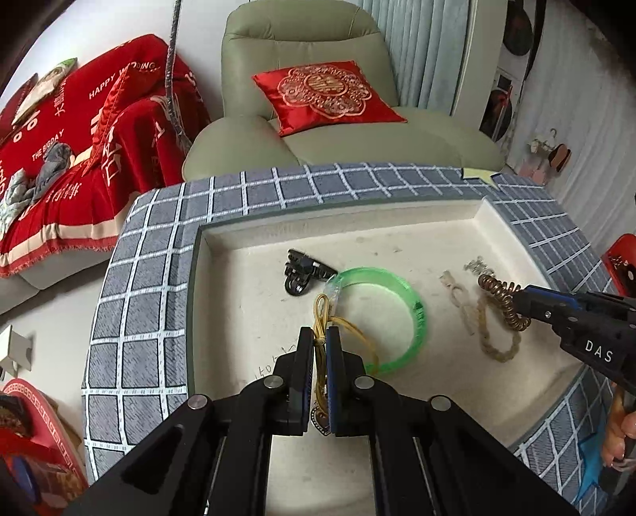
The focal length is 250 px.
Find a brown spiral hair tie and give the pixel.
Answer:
[501, 298]

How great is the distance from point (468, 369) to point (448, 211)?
0.520 feet

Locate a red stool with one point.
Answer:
[620, 266]

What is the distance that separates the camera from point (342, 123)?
622 millimetres

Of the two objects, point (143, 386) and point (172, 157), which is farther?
point (172, 157)

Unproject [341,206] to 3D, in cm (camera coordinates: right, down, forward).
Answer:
(1.7, -5.3, 19.5)

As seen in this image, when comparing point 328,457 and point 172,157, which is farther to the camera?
point 172,157

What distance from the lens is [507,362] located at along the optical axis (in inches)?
5.56

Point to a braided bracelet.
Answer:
(496, 345)

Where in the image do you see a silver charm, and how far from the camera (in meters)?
(477, 266), 0.188 meters

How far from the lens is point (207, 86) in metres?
0.949

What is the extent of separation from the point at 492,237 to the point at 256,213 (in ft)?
0.792

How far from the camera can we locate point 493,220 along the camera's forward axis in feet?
0.702

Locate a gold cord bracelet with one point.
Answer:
[323,313]

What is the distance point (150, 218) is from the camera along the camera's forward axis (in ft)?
0.729

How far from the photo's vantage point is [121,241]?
20.1 cm

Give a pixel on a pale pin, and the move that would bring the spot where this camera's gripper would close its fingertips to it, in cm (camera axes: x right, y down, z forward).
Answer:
[456, 289], offset (11.3, -2.0, 5.1)

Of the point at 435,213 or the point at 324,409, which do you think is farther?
the point at 435,213

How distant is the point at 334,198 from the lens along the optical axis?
25.7 centimetres

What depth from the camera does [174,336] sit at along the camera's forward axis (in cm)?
15.2

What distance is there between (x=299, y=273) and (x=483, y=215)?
216 mm

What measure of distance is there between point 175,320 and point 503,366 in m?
0.253

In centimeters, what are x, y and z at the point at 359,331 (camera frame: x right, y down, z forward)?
(2.5, 3.9, 15.4)
